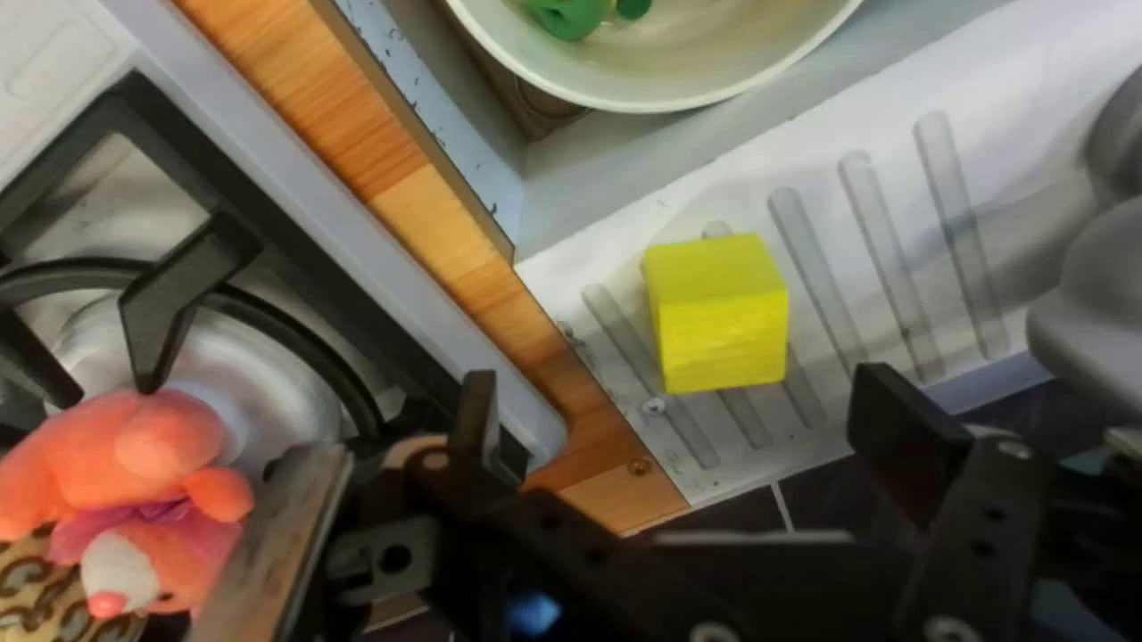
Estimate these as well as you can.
What width must the gripper clear to close on the yellow block seen at [719, 312] in centimetres?
About 3.1 centimeters.
How far does the camera sit from the grooved white sink ledge seen at [843, 233] in centimetres?
About 17.0 centimeters.
Camera-to-yellow block seen at [719, 312] range in centimetres?
About 14.9 centimeters.
